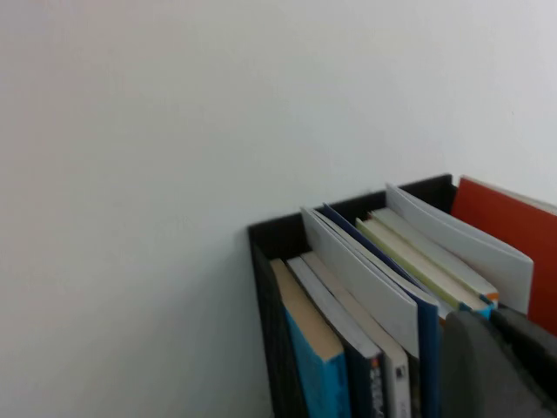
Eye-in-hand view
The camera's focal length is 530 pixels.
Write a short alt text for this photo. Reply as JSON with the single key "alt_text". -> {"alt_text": "Several books standing in a black holder against a plain pale wall"}
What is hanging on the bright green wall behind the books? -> The wall is pale grey or white, and bare.
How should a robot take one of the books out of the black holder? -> Grip a single book firmly by its two covers and lift it out slowly so that its neighbours aren't dragged along.
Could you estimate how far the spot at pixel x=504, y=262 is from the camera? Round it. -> Estimated at 17 inches.
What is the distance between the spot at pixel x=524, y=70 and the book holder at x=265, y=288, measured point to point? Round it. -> It's about 15 inches.
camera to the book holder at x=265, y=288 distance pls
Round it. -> 21 inches.
